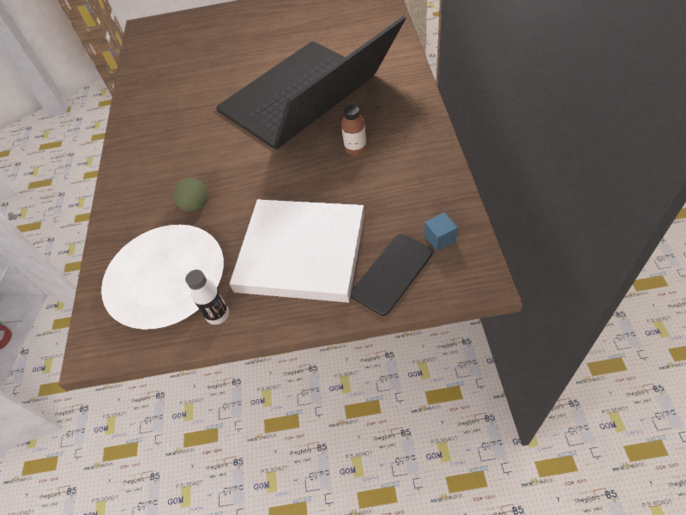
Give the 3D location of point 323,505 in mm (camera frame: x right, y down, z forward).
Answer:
(-58, 739, 1570)

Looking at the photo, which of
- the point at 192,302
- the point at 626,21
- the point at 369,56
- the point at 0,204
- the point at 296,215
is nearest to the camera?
the point at 626,21

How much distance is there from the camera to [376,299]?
89.3 cm

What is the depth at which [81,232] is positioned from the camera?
2.308 metres

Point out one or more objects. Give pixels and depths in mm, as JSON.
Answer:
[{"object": "box", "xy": [300, 251], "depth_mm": 943}, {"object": "ball", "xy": [190, 195], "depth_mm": 1014}, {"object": "block", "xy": [440, 231], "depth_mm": 919}, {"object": "bottle", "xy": [207, 297], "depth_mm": 841}]

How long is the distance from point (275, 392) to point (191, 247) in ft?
3.025

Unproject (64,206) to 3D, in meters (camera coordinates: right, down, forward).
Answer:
(-1.277, -0.234, 2.411)

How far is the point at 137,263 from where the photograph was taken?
99.6 cm

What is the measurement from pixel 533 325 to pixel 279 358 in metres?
0.912

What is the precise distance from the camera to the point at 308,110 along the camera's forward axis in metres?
1.077

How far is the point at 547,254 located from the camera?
1130 millimetres

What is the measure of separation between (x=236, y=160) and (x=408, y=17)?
2.055 ft

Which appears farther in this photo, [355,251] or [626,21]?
[355,251]

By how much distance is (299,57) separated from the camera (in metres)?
1.305

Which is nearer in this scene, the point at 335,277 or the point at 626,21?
the point at 626,21

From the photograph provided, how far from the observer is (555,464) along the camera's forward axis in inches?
61.60

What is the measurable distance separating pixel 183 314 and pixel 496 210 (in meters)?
0.907

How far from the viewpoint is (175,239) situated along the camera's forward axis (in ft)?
3.329
